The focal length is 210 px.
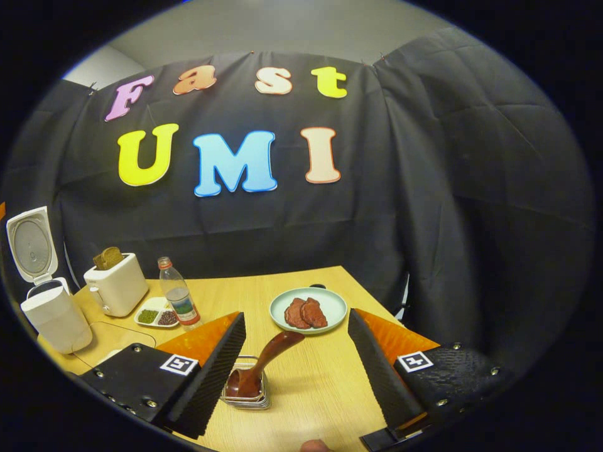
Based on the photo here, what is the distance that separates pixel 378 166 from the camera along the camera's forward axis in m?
0.844

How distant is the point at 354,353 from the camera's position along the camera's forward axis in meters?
0.317

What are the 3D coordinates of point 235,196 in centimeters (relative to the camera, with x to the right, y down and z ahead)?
(-27.1, -13.8, 80.5)

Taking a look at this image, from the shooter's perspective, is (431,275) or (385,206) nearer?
(431,275)

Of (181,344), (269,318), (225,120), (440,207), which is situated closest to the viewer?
(181,344)

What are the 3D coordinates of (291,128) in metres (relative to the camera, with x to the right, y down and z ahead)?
(-0.040, -0.493, 0.808)

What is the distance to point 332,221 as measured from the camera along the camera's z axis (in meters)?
0.873

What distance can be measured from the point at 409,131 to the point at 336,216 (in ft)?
1.895

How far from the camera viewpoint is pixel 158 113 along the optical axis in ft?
2.108

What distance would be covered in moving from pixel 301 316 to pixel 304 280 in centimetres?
23.4

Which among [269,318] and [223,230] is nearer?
[269,318]

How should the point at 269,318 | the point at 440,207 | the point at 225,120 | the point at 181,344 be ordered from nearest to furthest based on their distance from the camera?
the point at 181,344
the point at 269,318
the point at 440,207
the point at 225,120

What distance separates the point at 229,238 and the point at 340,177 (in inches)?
22.21

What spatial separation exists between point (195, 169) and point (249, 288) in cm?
59.7

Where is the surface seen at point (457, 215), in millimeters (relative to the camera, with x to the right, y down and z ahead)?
(582, -47, 591)

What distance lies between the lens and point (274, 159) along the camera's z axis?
0.812 meters

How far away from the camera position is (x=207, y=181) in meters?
0.773

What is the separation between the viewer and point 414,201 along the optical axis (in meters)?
0.744

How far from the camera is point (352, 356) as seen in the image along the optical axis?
0.311 metres

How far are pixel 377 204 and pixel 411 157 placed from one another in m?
0.291

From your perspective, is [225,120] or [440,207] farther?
[225,120]

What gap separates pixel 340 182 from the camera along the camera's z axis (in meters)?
0.862

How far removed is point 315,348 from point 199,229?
2.299 feet
